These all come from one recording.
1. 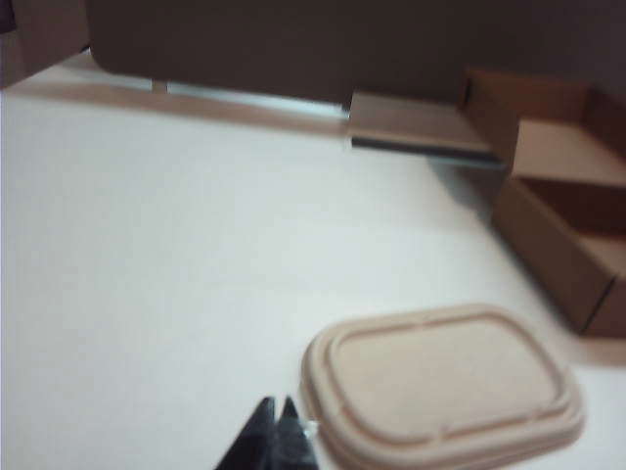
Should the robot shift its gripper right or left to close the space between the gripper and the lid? Right
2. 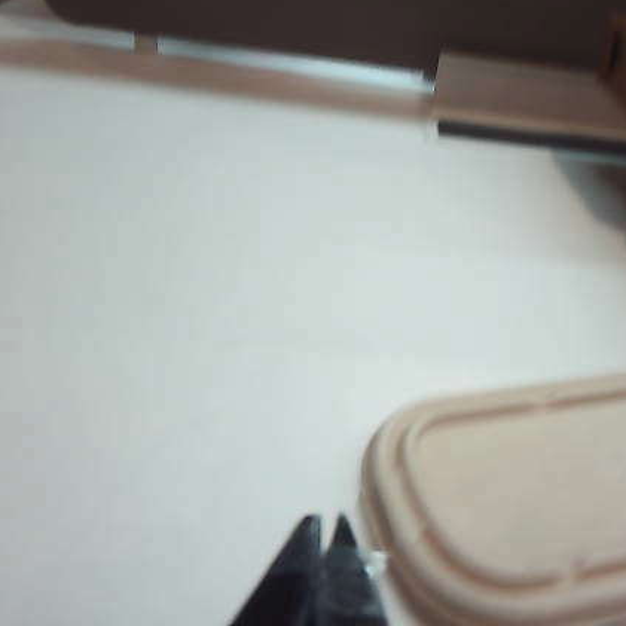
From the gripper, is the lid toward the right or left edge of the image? Right
